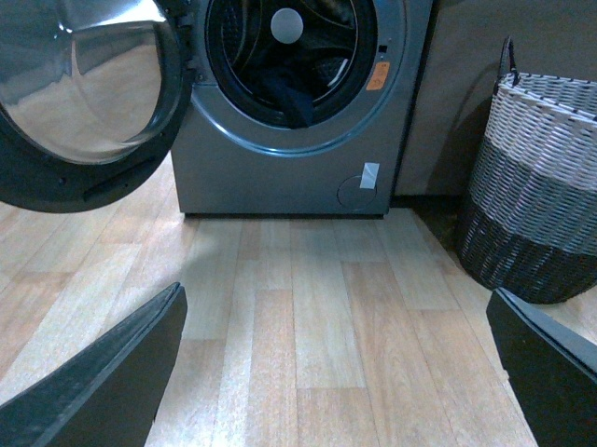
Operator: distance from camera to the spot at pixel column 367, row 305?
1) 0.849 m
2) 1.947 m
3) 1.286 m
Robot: 1
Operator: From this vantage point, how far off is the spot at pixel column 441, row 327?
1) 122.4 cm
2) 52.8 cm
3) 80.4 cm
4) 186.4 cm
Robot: 3
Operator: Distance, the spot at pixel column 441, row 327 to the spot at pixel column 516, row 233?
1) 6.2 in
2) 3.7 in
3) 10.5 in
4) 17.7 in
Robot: 3
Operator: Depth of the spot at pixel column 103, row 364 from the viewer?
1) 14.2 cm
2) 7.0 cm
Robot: 2
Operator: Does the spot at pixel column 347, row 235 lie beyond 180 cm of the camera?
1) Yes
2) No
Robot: 2
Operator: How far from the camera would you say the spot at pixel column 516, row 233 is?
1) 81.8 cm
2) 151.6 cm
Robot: 1
